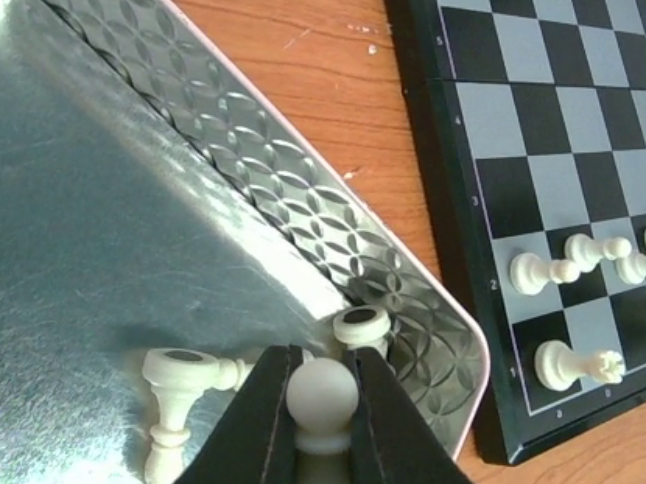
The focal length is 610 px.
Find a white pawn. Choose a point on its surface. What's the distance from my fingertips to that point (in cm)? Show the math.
Where the fingertips would meet: at (322, 386), depth ≈ 9.5 cm
White pawn: at (559, 364), depth ≈ 22.1 cm
Ahead = object depth − fingertip depth = 22.1 − 9.5 = 12.6 cm
Right of the fingertips ≈ 8.8 cm
Down from the fingertips ≈ 3.9 cm
Straight-line distance = √(ahead² + right² + down²) = √(12.6² + 8.8² + 3.9²) = 15.9 cm
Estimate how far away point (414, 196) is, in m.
0.237
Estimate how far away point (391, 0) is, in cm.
25.2
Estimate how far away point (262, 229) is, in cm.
19.4
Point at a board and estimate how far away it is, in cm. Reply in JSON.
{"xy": [573, 91], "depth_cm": 28.4}
